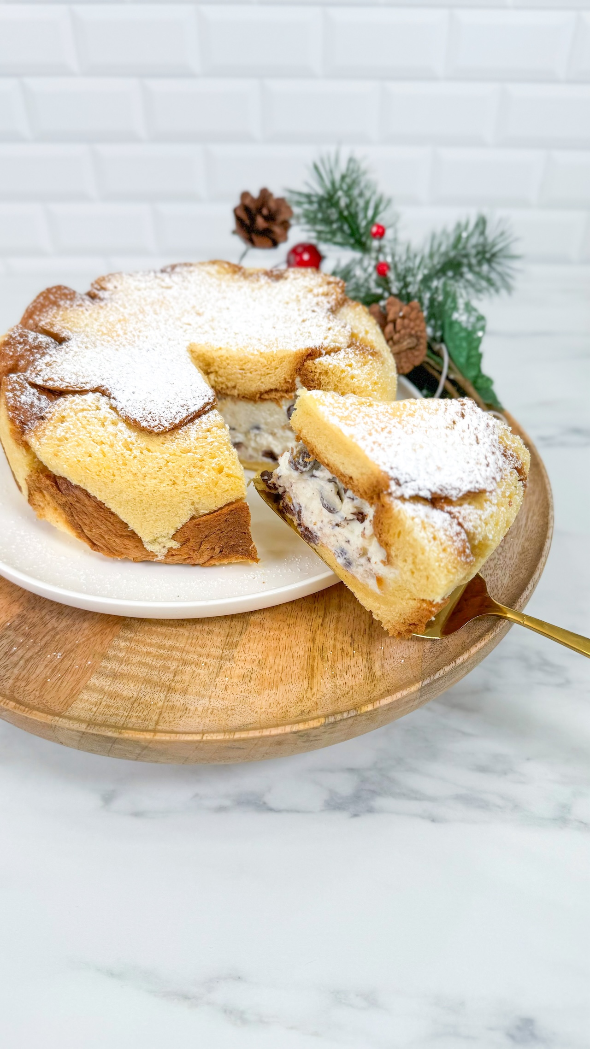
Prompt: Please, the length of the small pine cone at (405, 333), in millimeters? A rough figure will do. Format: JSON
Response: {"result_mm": 36}

